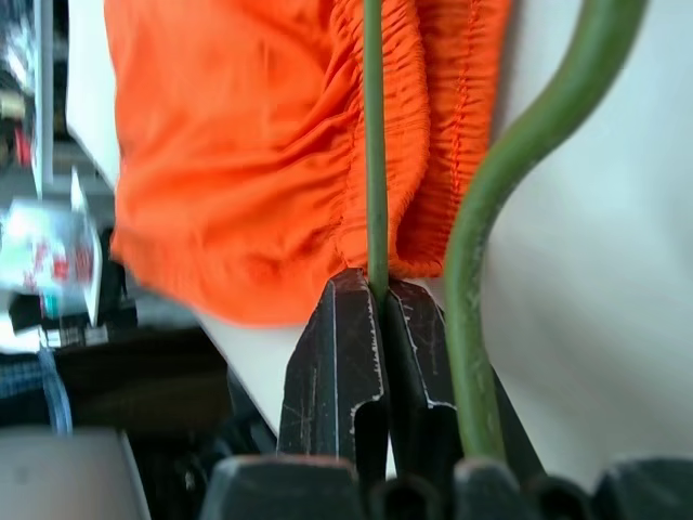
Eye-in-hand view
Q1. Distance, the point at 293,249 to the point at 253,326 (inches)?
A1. 2.1 in

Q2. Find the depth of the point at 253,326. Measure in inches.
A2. 7.7 in

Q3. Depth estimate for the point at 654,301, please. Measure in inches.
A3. 3.5 in

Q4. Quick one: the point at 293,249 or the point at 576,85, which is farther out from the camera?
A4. the point at 293,249

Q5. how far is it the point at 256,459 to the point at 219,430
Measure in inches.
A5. 14.1 in

